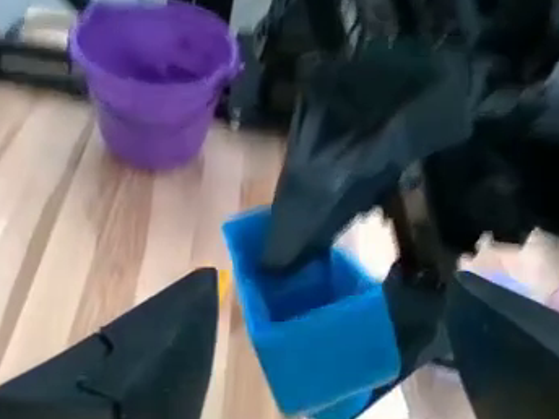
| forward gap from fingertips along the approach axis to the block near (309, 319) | 1cm. |
